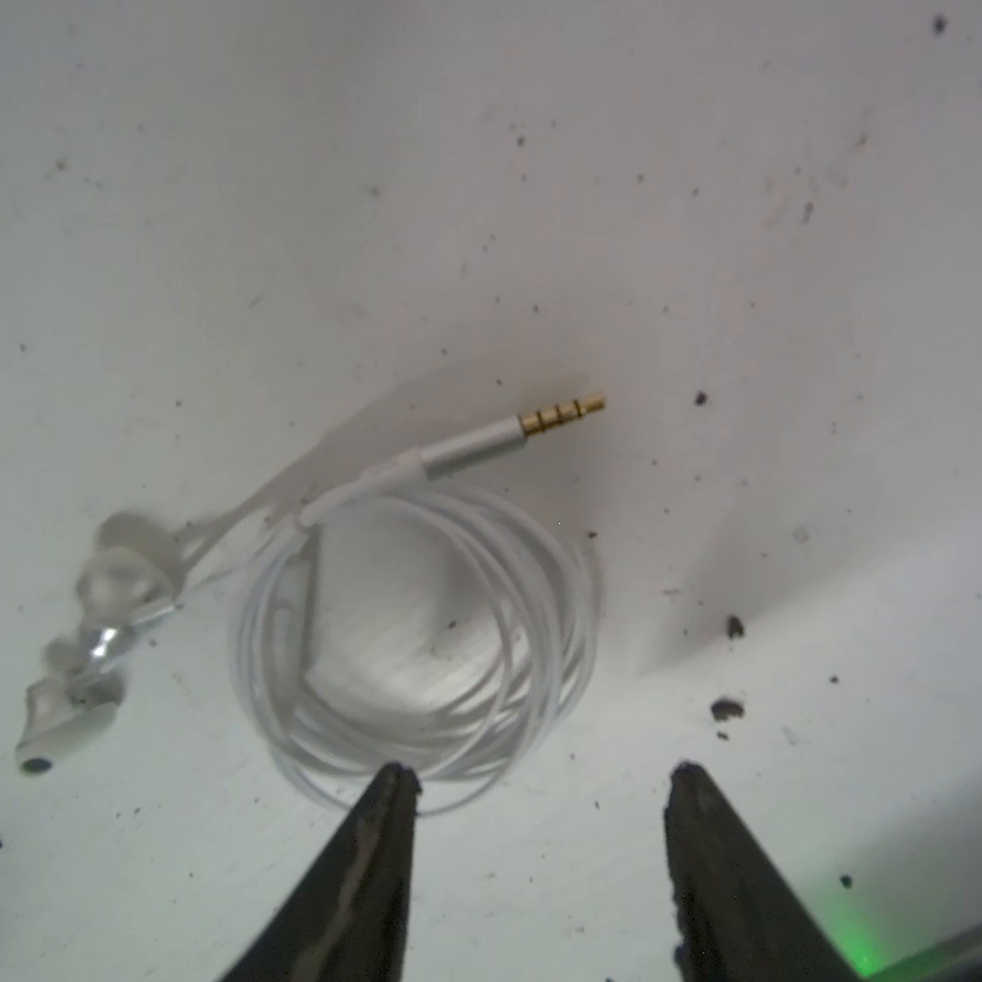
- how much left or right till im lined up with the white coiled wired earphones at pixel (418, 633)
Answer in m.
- Left by 0.023 m.
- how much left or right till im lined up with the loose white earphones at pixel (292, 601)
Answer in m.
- Left by 0.046 m.
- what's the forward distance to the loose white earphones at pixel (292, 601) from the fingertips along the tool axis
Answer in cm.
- Roughly 2.3 cm.
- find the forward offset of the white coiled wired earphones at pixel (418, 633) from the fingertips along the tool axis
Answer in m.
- Roughly 0.023 m.
